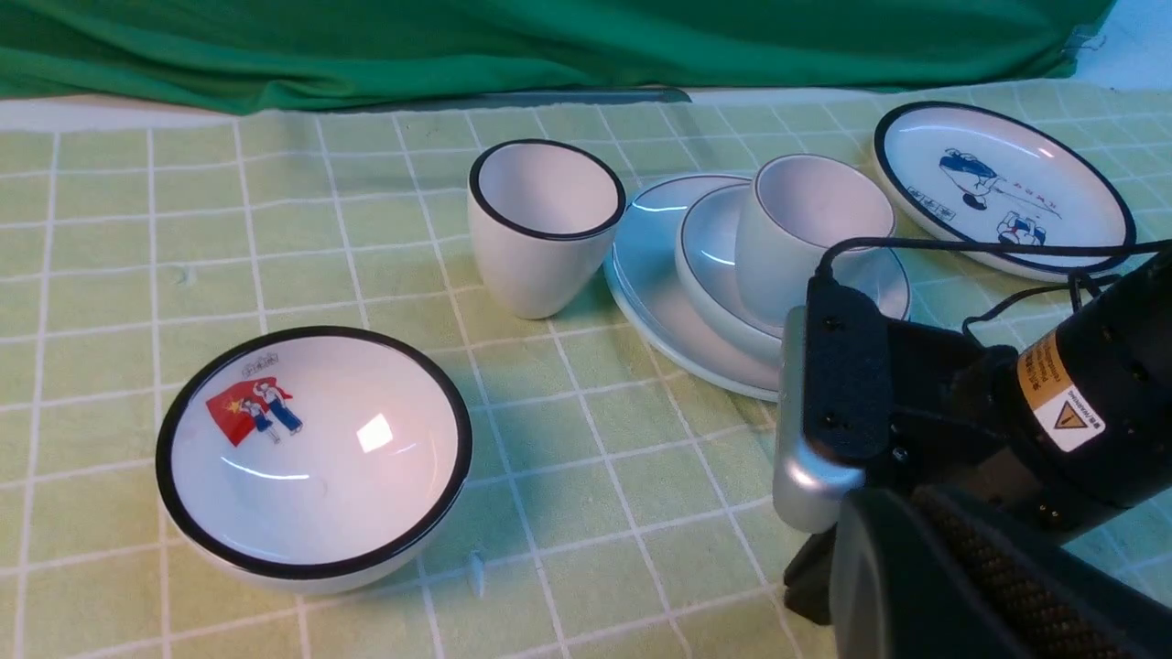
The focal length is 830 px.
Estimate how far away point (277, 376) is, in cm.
35.4
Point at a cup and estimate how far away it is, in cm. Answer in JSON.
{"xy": [547, 198], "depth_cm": 43.6}
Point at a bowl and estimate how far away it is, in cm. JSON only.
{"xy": [315, 451], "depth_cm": 36.0}
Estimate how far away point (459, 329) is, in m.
0.438
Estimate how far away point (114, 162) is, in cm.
47.3
